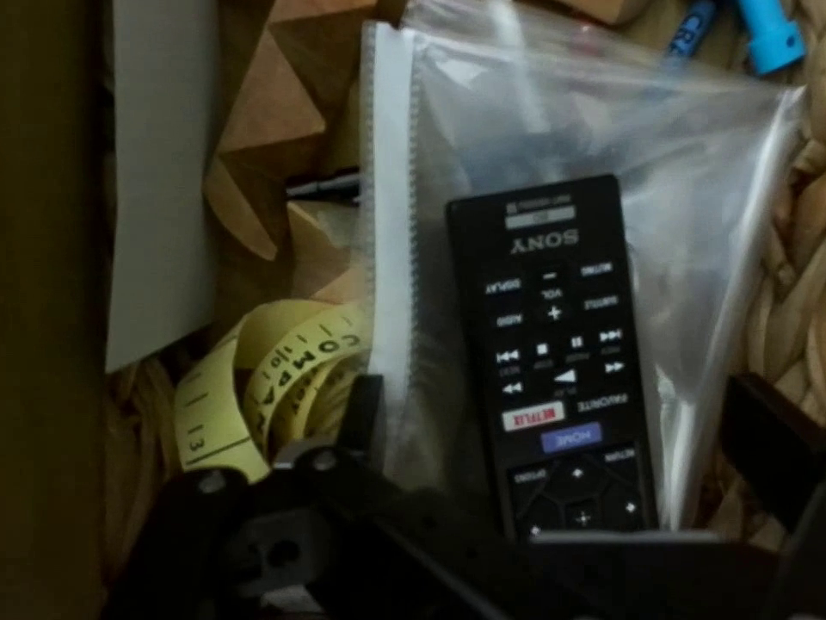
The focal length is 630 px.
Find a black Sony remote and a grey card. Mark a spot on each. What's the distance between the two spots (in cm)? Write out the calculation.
Black Sony remote: pixel (561, 344), depth ~ 15.7 cm
Grey card: pixel (162, 172), depth ~ 13.6 cm
Offset in the image plane ~ 9.8 cm
Depth offset = 15.7 - 13.6 = 2.1 cm
Distance = sqrt(offset in the image plane**2 + depth offset**2) = sqrt(9.8**2 + 2.1**2) = 10.0 cm
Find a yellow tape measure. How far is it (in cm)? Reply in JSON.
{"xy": [268, 387], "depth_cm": 14.8}
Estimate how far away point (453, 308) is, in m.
0.17
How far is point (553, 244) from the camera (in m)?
0.15
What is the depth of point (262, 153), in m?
0.17
